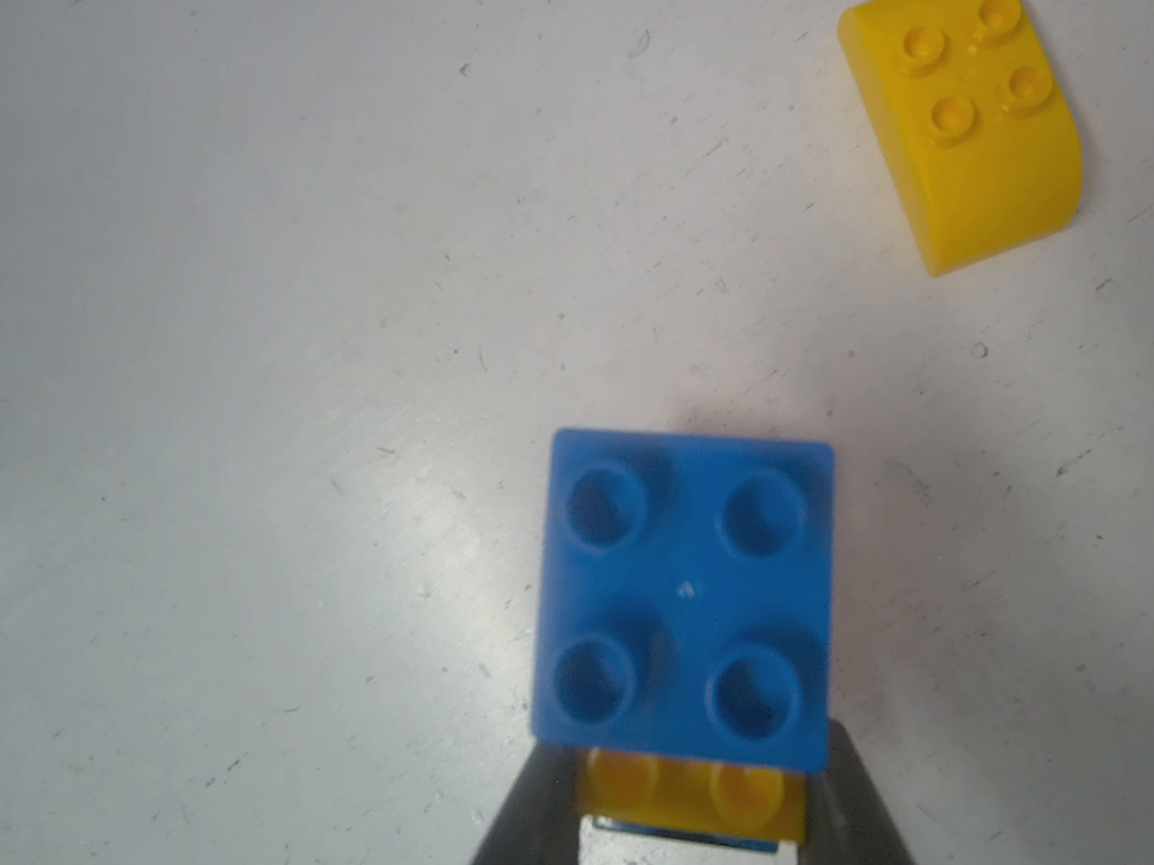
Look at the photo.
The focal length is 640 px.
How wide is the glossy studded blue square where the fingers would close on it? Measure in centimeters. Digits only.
3.1
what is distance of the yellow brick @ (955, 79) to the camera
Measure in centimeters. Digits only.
13.1
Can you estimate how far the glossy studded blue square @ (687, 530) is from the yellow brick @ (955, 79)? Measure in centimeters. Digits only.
11.2
